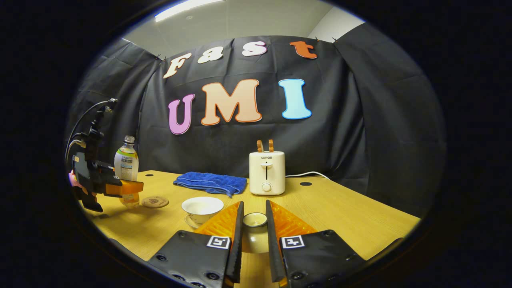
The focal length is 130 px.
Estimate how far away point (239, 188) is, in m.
0.515
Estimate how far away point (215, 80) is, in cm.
81.4
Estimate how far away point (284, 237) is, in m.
0.064
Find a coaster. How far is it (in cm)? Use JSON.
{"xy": [155, 201], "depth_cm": 28.6}
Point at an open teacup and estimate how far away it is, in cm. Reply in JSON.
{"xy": [202, 209], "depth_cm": 25.1}
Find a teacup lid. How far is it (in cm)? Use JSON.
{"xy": [255, 221], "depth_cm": 11.3}
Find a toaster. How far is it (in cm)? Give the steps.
Position in the image: (266, 172)
Edge pixels: (249, 173), (285, 173)
Size in pixels = 285 - 249 = 36 px
True size ~ 13.5 cm
Distance = focal length * true size / size in pixels = 130 * 13.5 / 36 = 48.8 cm
